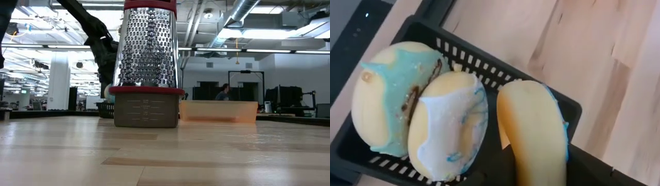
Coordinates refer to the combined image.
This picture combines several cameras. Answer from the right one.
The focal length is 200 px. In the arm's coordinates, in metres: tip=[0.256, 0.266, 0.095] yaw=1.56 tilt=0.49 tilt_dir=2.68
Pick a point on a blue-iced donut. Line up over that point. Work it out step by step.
Blue-iced donut: pixel (389, 94)
Where the gripper would land: (541, 151)
Error right in the image ≈ -0.083 m
Error up in the image ≈ 0.031 m
Image right, in the arm's axes = (cos(yaw), sin(yaw)) = (cos(1.56), sin(1.56)) = (0.011, 1.000)
Image up, in the arm's axes = (-sin(yaw), cos(yaw)) = (-1.000, 0.011)
Move = error right × image right + error up × image up = -0.083 × (0.011, 1.000) + 0.031 × (-1.000, 0.011) = (-0.032, -0.083) m
Goal = tip + move = (0.256, 0.266) + (-0.032, -0.083) = (0.224, 0.183) m
Distance to move = √((-0.032)² + (-0.083)²) = 0.089 m
Already lined up (within 0.02 m)? 0.089 ≥ 0.02, so no
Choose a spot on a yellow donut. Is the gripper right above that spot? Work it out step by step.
Yellow donut: pixel (534, 148)
Where the gripper would land: (541, 151)
Error right in the image ≈ -0.011 m
Error up in the image ≈ 0.003 m
Image right, in the arm's axes = (cos(yaw), sin(yaw)) = (cos(1.56), sin(1.56)) = (0.011, 1.000)
Image up, in the arm's axes = (-sin(yaw), cos(yaw)) = (-1.000, 0.011)
Move = error right × image right + error up × image up = -0.011 × (0.011, 1.000) + 0.003 × (-1.000, 0.011) = (-0.003, -0.011) m
Goal = tip + move = (0.256, 0.266) + (-0.003, -0.011) = (0.253, 0.255) m
Distance to move = √((-0.003)² + (-0.011)²) = 0.011 m
Lined up (within 0.02 m)? 0.011 < 0.02, so yes
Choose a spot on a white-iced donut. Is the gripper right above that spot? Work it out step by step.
White-iced donut: pixel (449, 136)
Where the gripper would land: (541, 151)
Error right in the image ≈ -0.051 m
Error up in the image ≈ 0.007 m
Image right, in the arm's axes = (cos(yaw), sin(yaw)) = (cos(1.56), sin(1.56)) = (0.011, 1.000)
Image up, in the arm's axes = (-sin(yaw), cos(yaw)) = (-1.000, 0.011)
Move = error right × image right + error up × image up = -0.051 × (0.011, 1.000) + 0.007 × (-1.000, 0.011) = (-0.008, -0.051) m
Goal = tip + move = (0.256, 0.266) + (-0.008, -0.051) = (0.248, 0.215) m
Distance to move = √((-0.008)² + (-0.051)²) = 0.052 m
Lined up (within 0.02 m)? 0.052 ≥ 0.02, so no
